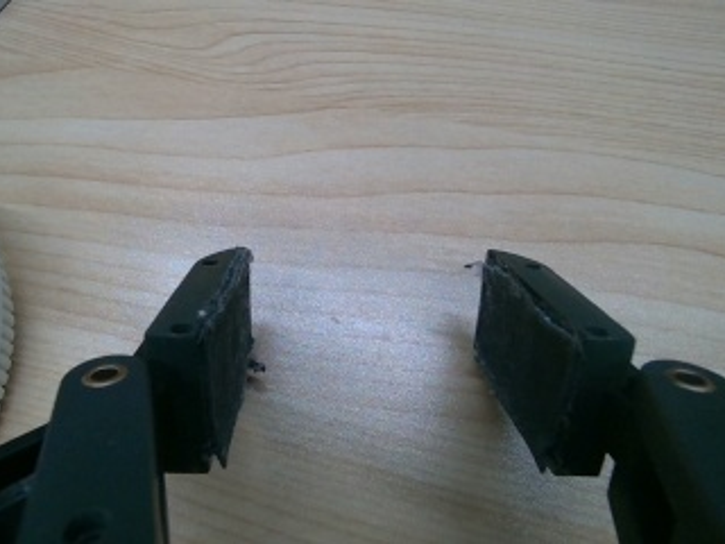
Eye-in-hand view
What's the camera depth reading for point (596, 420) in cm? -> 7.1 centimetres.
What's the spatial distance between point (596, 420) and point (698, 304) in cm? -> 7.3 centimetres.
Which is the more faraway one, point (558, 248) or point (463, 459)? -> Point (558, 248).
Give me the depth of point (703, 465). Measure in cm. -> 5.4 centimetres.
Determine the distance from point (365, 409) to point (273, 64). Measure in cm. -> 11.2 centimetres.
